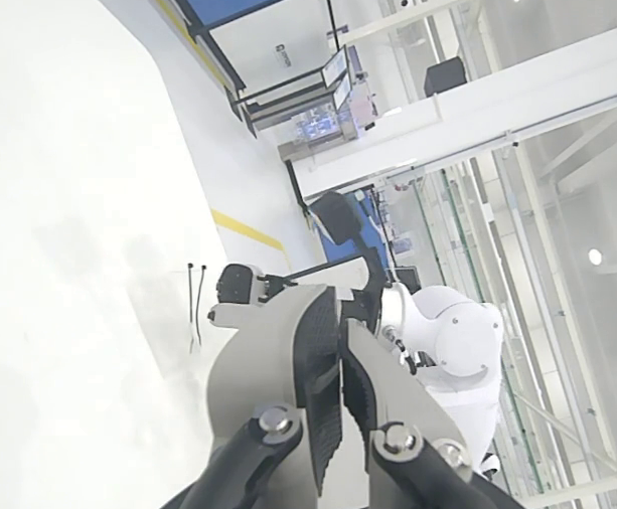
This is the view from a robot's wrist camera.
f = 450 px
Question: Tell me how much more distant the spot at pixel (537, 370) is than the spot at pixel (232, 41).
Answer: 157 centimetres

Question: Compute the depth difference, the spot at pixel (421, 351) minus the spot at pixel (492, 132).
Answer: -268 centimetres

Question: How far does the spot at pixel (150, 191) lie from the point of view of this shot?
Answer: 53 centimetres

